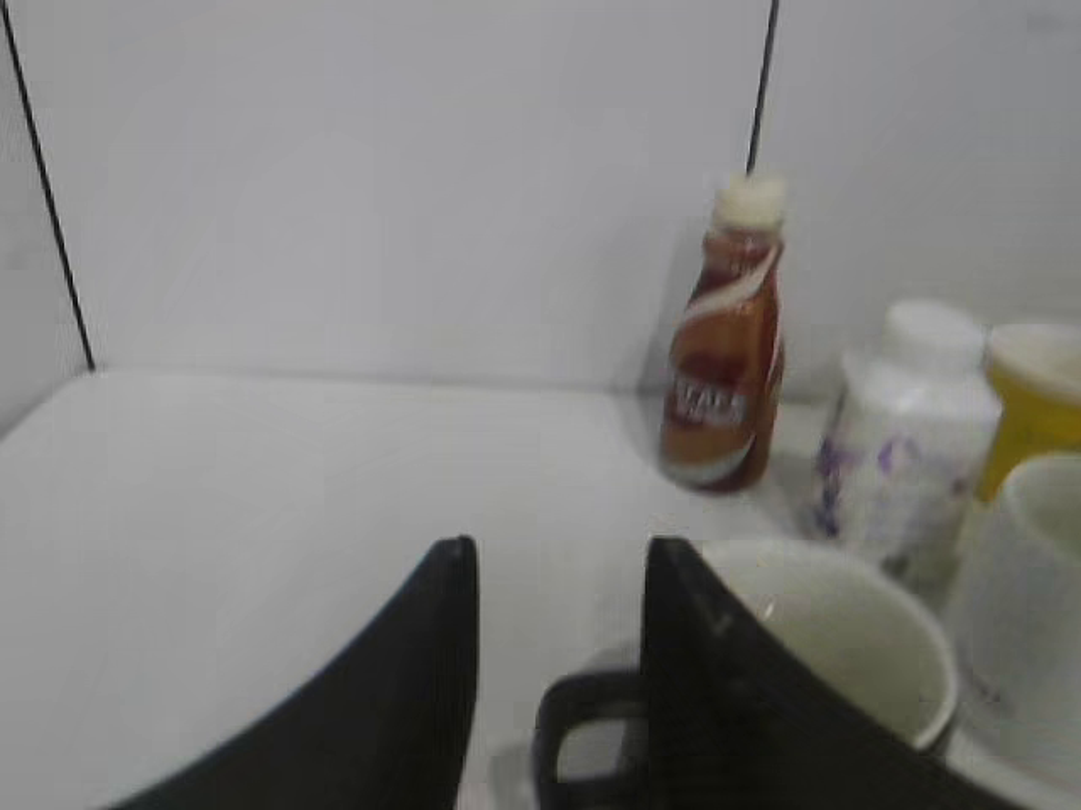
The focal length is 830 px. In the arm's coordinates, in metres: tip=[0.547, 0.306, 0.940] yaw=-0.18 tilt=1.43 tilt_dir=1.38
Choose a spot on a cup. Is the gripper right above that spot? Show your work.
Cup: pixel (1015, 603)
Going straight down, the gripper lands: below the picture
Error right in the picture ≈ 0.161 m
Error up in the picture ≈ 0.121 m
Picture right, in the arm's axes = (cos(yaw), sin(yaw)) = (cos(-0.18), sin(-0.18)) = (0.984, -0.179)
Picture up, in the arm's axes = (-sin(yaw), cos(yaw)) = (0.179, 0.984)
Move = error right × picture right + error up × picture up = 0.161 × (0.984, -0.179) + 0.121 × (0.179, 0.984) = (0.180, 0.090) m
Target = tip + move = (0.547, 0.306) + (0.180, 0.090) = (0.727, 0.396) m
Distance to move = √(0.180² + 0.090²) = 0.201 m
Lined up (within 0.02 m)? 0.201 ≥ 0.02, so no
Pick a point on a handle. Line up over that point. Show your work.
Handle: pixel (598, 696)
Going straight down, the gripper lands: below the picture
Error right in the picture ≈ 0.019 m
Error up in the picture ≈ 0.069 m
Picture right, in the arm's axes = (cos(yaw), sin(yaw)) = (cos(-0.18), sin(-0.18)) = (0.984, -0.179)
Picture up, in the arm's axes = (-sin(yaw), cos(yaw)) = (0.179, 0.984)
Move = error right × picture right + error up × picture up = 0.019 × (0.984, -0.179) + 0.069 × (0.179, 0.984) = (0.031, 0.064) m
Target = tip + move = (0.547, 0.306) + (0.031, 0.064) = (0.578, 0.370) m
Distance to move = √(0.031² + 0.064²) = 0.071 m
Lined up before moving (within 0.02 m)? 0.071 ≥ 0.02, so no
